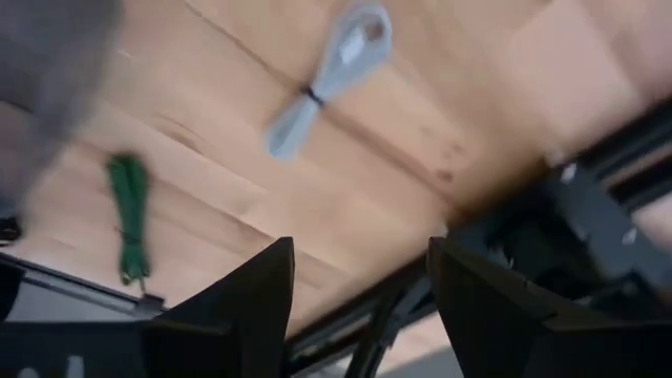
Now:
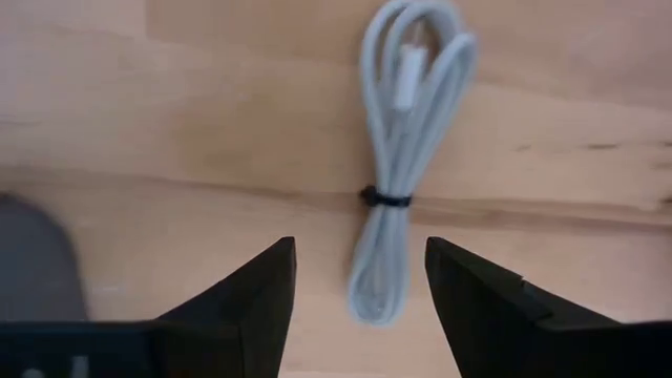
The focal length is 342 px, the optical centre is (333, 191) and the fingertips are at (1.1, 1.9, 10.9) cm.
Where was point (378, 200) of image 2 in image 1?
[307, 91]
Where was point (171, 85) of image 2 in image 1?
out of view
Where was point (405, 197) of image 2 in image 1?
[321, 99]
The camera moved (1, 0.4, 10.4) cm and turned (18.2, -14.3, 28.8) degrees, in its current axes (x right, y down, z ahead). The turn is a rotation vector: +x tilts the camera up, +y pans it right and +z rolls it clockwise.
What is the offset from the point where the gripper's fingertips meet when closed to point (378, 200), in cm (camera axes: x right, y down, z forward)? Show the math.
In image 1: (307, 91)
Lens distortion: small
Without the rotation = (307, 91) rotated by (-18.2, 14.3, -28.8) degrees = (372, 201)
Shift in x = 372 - 378 = -6 px, too small to triangulate
Depth by eye ≈ 13.3 cm
Right of the camera = (x - centre x) * depth / focal length = (378 - 333) * 13.3 / 342 = 1.8 cm
Down from the camera = (y - centre y) * depth / focal length = (200 - 191) * 13.3 / 342 = 0.4 cm
From the fingertips = (right, down, depth) - fingertips = (1.8, 0.4, 13.3) - (1.1, 1.9, 10.9) = (0.7, -1.5, 2.4) cm
If I closed now, would that point be between the fingertips? no
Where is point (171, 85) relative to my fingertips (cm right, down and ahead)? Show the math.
In image 1: out of view, so can't triangulate
Depth by eye ≈ 11.9 cm
Right of the camera = (x - centre x) * depth / focal length = (171 - 333) * 11.9 / 342 = -5.6 cm
Down from the camera = (y - centre y) * depth / focal length = (85 - 191) * 11.9 / 342 = -3.7 cm
From the fingertips = (right, down, depth) - fingertips = (-5.6, -3.7, 11.9) - (1.1, 1.9, 10.9) = (-6.7, -5.6, 1.0) cm
If I closed now, would that point be between the fingertips? no
